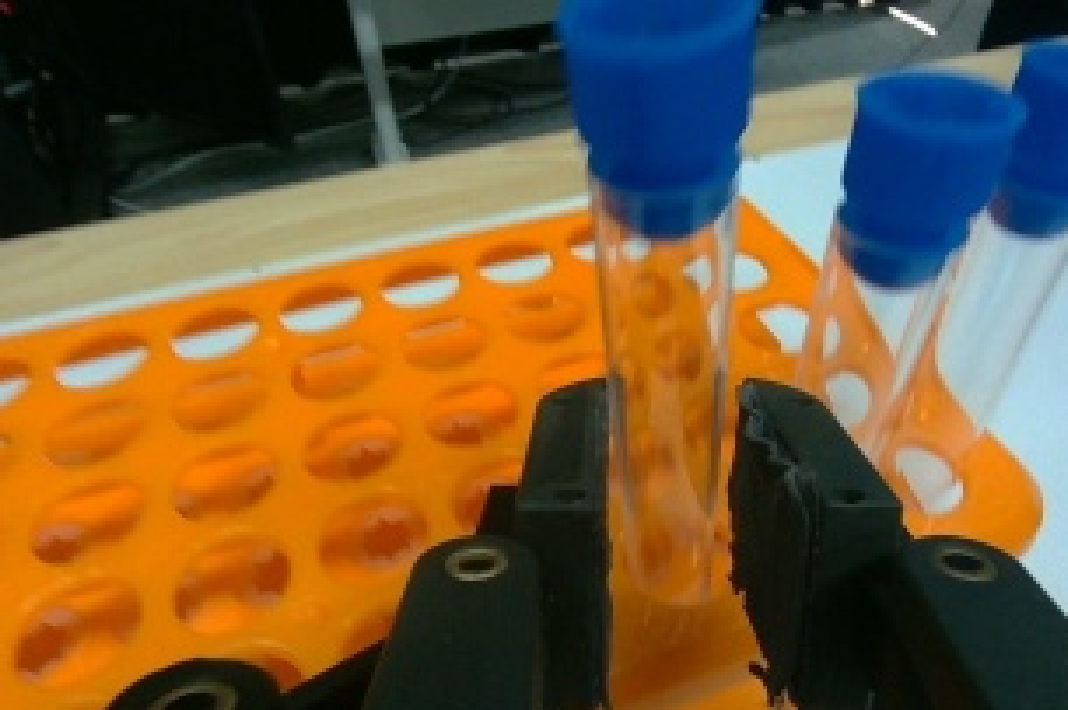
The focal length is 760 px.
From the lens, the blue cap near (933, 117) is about 74 millimetres away.
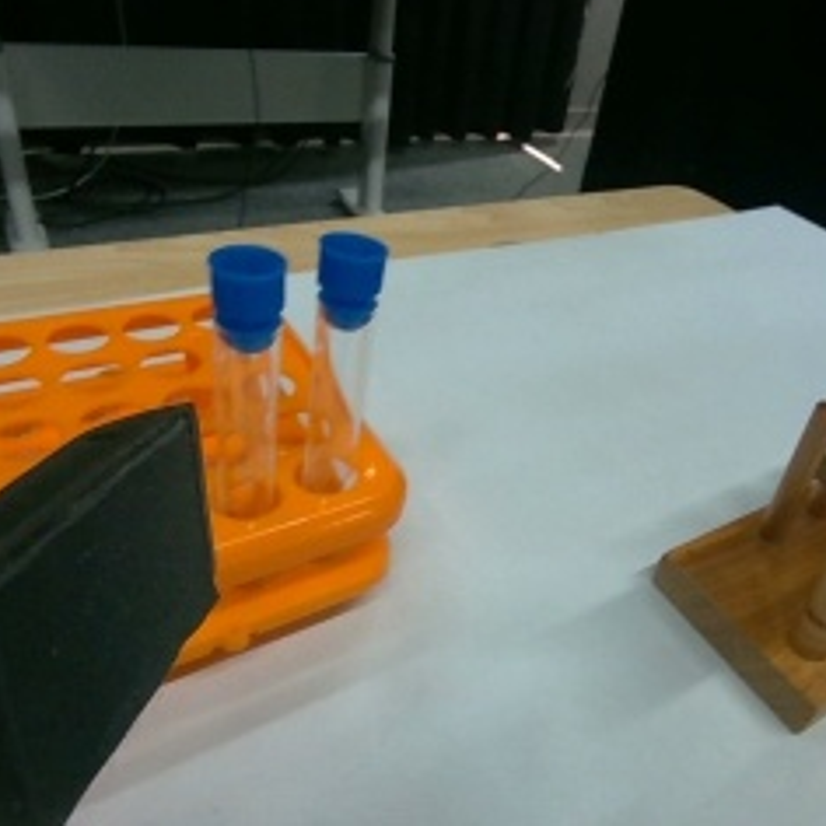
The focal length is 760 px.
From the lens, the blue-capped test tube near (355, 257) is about 174 millimetres away.
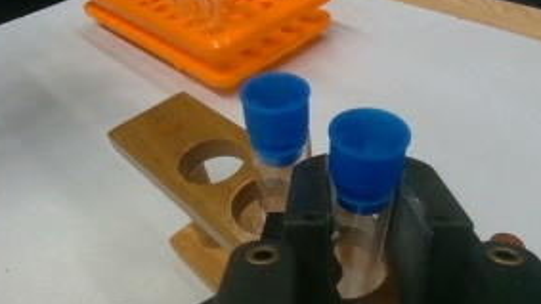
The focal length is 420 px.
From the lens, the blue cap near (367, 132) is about 79 millimetres away.
